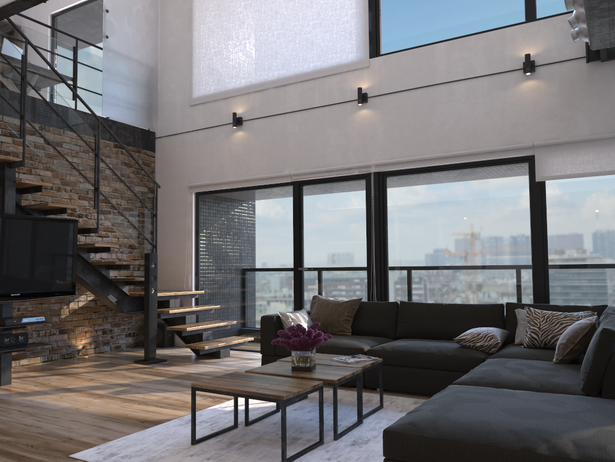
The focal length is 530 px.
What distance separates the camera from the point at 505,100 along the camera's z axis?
5099 mm

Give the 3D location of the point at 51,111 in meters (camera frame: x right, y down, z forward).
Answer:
(-2.43, -1.21, 5.06)

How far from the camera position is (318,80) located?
617cm

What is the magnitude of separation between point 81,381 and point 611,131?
5225 mm

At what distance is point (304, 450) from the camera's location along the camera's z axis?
2878 millimetres

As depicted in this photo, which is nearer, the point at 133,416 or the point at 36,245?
the point at 133,416

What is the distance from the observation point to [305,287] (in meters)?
6.23

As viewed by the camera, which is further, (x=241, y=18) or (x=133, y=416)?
(x=241, y=18)

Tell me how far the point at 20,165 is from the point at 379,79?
144 inches

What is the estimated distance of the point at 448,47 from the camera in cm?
541

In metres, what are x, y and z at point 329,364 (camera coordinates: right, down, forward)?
(0.15, 0.85, 3.64)

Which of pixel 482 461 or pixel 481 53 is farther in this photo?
pixel 481 53

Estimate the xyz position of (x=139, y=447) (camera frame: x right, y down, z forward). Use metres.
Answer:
(-0.95, 1.18, 3.01)

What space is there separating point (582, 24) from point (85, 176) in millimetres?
4477

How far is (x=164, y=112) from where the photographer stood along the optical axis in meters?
7.41

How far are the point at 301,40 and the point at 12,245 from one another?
385cm

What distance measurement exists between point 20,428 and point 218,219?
3846 mm

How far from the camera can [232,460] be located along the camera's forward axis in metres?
2.80

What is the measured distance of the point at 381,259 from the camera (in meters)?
5.73

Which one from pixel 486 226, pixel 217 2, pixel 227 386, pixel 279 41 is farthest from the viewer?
pixel 217 2

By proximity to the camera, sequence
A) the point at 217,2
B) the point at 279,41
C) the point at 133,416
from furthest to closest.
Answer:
1. the point at 217,2
2. the point at 279,41
3. the point at 133,416

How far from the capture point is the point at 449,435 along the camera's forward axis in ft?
6.84

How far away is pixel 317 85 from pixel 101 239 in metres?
3.25
